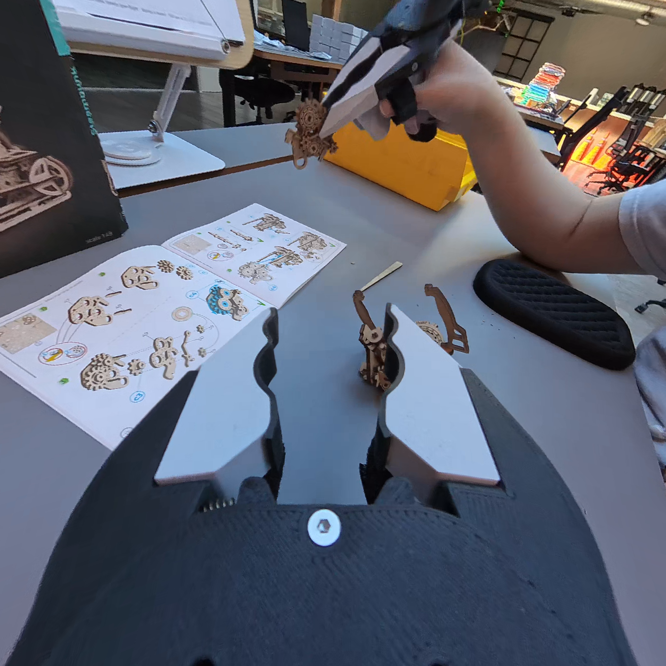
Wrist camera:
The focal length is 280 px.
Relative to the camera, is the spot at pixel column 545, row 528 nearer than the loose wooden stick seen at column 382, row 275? Yes.
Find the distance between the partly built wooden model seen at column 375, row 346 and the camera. About 6.9in.
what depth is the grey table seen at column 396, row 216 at About 18.2in.
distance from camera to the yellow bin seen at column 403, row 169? About 19.5in.
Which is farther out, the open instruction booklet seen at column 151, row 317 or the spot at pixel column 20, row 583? The open instruction booklet seen at column 151, row 317.
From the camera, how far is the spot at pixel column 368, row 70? About 11.1in.
